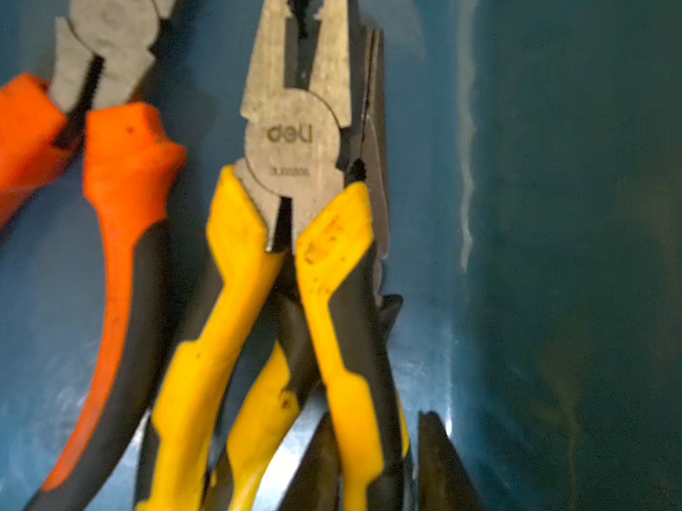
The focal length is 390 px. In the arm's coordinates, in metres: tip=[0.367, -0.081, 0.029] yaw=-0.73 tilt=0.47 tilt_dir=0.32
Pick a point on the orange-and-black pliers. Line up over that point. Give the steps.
Orange-and-black pliers: at (18, 126)
Where the gripper would land: (376, 432)
Offset right in the picture: about -0.071 m
Offset up in the picture: about 0.068 m
Picture right, in the arm's axes = (cos(yaw), sin(yaw)) = (cos(-0.73), sin(-0.73)) = (0.745, -0.667)
Picture up, in the arm's axes = (-sin(yaw), cos(yaw)) = (0.667, 0.745)
Move = offset right * picture right + offset up * picture up = -0.071 * (0.745, -0.667) + 0.068 * (0.667, 0.745) = (-0.008, 0.098) m
New position = tip + move = (0.367, -0.081) + (-0.008, 0.098) = (0.359, 0.017) m
Distance to move = sqrt((-0.008)^2 + 0.098^2) = 0.098 m
Lined up to begin with (within 0.02 m)? 0.098 >= 0.02, so no
